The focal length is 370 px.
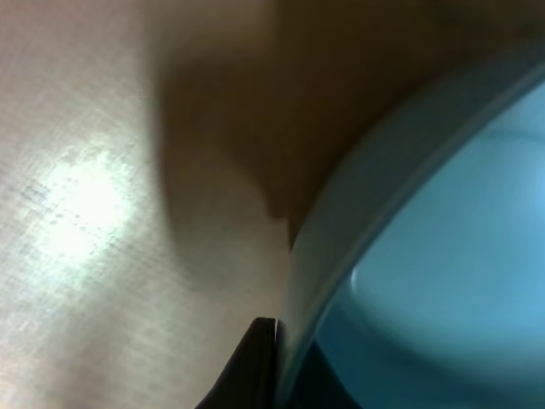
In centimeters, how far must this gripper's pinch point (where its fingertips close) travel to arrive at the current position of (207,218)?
3.8

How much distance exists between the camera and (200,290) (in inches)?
4.75

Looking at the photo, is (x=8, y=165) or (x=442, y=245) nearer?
(x=8, y=165)

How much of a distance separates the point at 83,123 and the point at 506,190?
12.8cm

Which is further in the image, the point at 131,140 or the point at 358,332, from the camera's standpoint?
the point at 358,332

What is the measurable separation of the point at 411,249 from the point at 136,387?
0.355 ft

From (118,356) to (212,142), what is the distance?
0.081m

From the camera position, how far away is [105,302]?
11.6 centimetres

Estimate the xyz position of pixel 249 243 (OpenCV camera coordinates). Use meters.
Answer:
(-0.007, 0.012, 0.117)

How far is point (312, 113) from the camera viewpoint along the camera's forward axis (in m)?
0.105

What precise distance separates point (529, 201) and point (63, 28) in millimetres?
145

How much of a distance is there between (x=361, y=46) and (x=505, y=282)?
0.098m

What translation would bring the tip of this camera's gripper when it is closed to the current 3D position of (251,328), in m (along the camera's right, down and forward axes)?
(-0.004, -0.005, -0.010)

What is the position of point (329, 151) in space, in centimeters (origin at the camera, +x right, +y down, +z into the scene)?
(1.7, -1.6, 11.0)

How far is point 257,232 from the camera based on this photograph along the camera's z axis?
0.381 ft

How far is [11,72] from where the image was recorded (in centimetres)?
8.8

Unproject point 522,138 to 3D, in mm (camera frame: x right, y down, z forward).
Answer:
(77, -20, 112)

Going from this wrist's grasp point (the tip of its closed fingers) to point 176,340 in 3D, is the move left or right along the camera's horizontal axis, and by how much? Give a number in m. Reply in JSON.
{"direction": "left", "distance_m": 0.032}

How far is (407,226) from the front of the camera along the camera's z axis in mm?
118

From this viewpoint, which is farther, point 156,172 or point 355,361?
point 355,361

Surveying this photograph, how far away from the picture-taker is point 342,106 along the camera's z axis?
0.347 feet

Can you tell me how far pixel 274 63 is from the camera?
0.098 meters

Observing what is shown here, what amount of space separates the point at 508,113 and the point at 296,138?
6.3 cm

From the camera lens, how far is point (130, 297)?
117 mm

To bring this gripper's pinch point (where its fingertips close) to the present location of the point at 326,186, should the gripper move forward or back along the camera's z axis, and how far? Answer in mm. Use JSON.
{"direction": "forward", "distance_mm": 18}
